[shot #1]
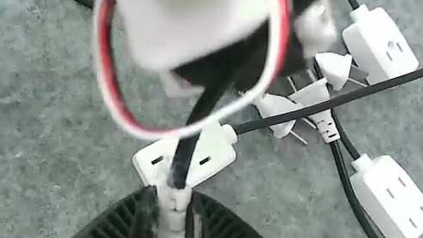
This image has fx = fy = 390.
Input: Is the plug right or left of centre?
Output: right
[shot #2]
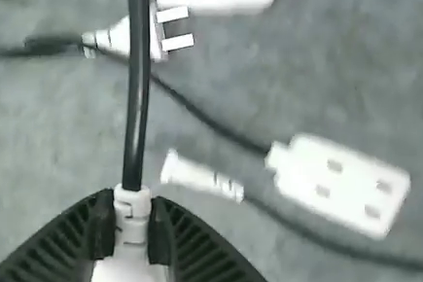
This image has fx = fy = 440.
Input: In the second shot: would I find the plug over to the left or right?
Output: left
